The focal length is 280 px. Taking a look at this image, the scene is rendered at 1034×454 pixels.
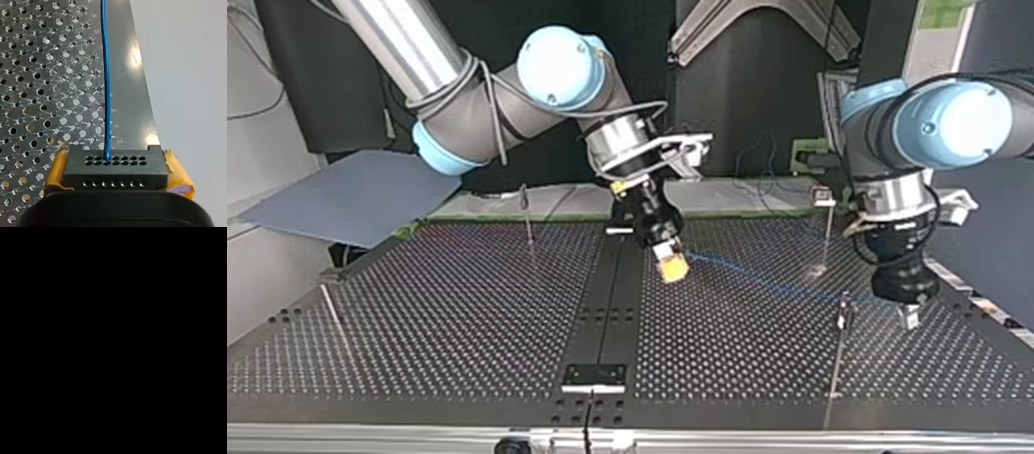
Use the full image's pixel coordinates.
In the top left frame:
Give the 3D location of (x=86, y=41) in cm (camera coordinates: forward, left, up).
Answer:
(35.5, 3.3, 8.9)

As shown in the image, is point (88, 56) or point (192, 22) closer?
point (88, 56)

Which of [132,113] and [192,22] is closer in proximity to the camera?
[132,113]

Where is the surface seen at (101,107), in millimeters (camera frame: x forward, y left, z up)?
(351, 15, 8)

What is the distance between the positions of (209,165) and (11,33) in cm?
30.4

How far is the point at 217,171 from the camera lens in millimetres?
387

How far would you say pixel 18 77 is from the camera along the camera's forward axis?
0.340 meters

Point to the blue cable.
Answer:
(106, 85)

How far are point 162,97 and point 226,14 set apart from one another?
0.146m

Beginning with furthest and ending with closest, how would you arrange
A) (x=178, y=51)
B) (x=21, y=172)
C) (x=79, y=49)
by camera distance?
(x=178, y=51) → (x=79, y=49) → (x=21, y=172)

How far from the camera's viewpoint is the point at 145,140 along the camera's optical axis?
35.7 centimetres

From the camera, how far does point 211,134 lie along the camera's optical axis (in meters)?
0.388

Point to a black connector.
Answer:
(116, 167)

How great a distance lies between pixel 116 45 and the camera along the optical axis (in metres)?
0.360

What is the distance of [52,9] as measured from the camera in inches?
13.82

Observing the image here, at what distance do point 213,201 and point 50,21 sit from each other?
0.315 meters

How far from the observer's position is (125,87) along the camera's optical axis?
35.8 centimetres

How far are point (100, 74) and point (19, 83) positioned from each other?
9.8 centimetres

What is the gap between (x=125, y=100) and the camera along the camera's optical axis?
0.357m
